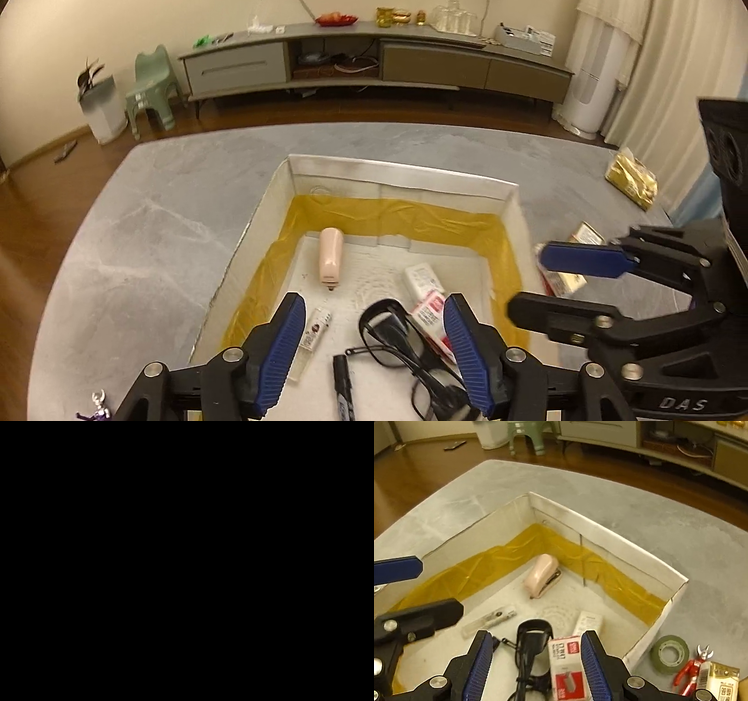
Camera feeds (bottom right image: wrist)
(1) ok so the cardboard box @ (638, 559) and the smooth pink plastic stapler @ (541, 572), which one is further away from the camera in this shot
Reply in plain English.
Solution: The smooth pink plastic stapler, by depth.
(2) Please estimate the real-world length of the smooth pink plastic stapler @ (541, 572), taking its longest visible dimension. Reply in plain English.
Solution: That's around 0.064 m.
